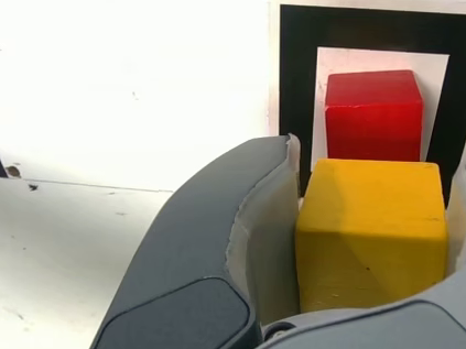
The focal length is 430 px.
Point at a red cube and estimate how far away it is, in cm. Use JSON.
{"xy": [374, 113], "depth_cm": 17.2}
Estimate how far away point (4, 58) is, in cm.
22.1
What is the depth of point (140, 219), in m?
0.272
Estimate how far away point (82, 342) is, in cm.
35.5
